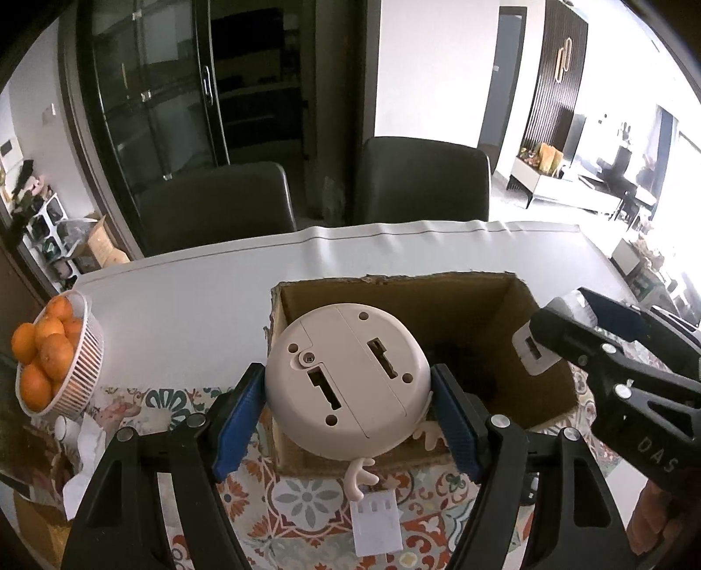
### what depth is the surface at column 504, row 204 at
210.3cm

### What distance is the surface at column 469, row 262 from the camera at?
46.1cm

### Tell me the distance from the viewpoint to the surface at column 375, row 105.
98.6cm

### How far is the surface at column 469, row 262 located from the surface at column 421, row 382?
42.4cm

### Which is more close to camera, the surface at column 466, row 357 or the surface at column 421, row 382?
the surface at column 421, row 382

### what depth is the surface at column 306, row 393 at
9.4cm

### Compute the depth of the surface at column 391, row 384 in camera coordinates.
9.7cm

